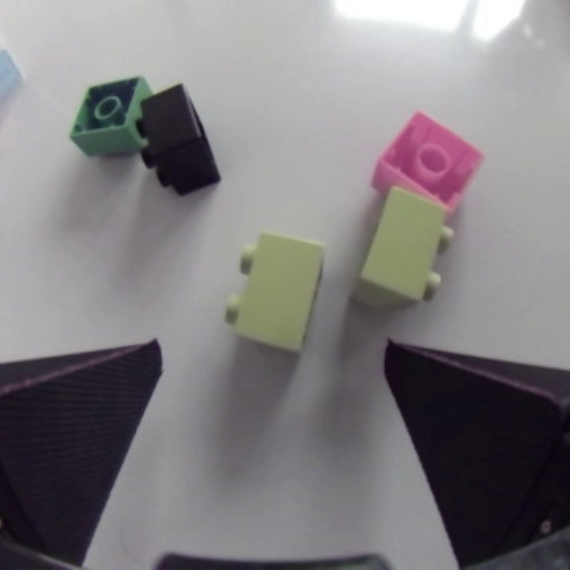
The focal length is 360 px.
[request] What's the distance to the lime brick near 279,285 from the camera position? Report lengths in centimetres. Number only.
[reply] 9.9
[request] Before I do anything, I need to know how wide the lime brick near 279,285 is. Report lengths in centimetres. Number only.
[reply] 2.0
